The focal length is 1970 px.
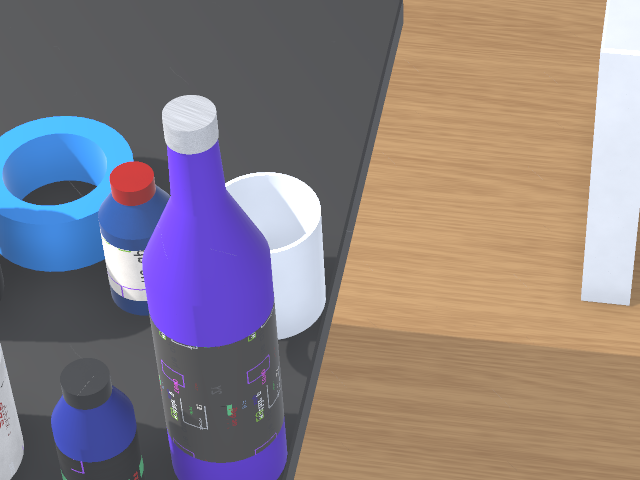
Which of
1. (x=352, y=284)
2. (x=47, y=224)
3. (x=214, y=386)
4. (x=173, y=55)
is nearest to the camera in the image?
(x=214, y=386)

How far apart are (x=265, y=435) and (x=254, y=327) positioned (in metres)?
0.102

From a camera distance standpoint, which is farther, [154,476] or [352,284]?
[352,284]

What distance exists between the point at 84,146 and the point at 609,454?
1.116 meters

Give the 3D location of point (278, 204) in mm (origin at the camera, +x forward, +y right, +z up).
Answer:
(1372, -29, 25)

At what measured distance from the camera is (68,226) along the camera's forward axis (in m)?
1.386

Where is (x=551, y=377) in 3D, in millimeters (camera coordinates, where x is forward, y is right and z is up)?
(2470, 291, -173)

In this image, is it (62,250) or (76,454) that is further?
(62,250)

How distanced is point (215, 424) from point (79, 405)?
8.7cm

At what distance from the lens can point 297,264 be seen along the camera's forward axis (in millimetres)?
1317

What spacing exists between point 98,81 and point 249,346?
1.492ft

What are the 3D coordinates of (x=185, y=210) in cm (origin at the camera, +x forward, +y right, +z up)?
(111.1, -7.6, 1.7)

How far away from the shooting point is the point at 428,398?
2454 millimetres

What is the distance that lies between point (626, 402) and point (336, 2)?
98.0cm

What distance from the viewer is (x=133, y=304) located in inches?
54.17

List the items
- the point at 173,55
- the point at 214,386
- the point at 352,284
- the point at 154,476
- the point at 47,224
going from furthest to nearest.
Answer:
the point at 352,284, the point at 173,55, the point at 47,224, the point at 154,476, the point at 214,386

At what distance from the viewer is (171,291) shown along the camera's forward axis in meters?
1.135

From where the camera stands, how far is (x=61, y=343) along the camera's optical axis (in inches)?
53.82

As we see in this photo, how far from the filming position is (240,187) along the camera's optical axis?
4.448ft

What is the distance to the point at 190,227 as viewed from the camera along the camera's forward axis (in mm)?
1115

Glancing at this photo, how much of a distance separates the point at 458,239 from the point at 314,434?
38.2 cm

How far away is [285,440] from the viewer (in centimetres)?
127.6

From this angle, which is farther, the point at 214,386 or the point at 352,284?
the point at 352,284
